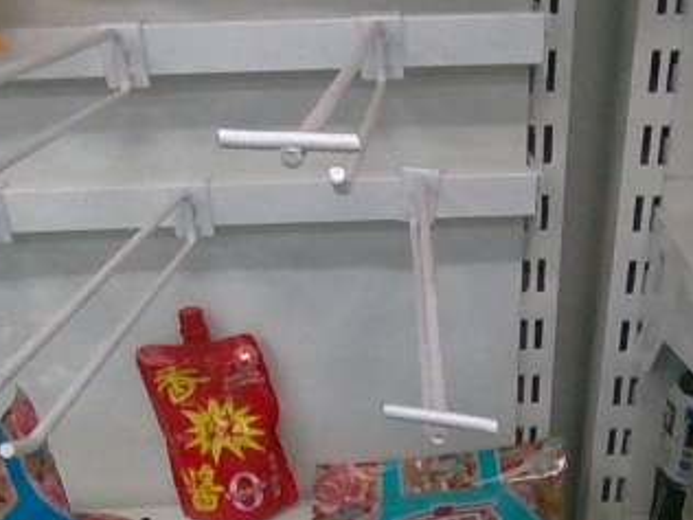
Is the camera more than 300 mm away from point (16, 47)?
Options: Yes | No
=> Yes
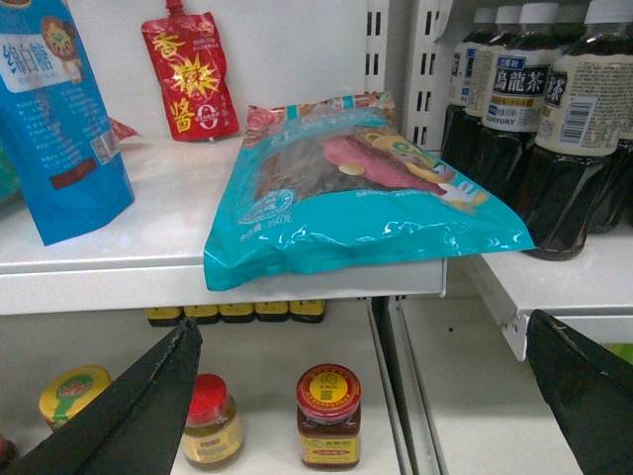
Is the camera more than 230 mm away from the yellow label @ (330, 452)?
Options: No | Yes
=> Yes
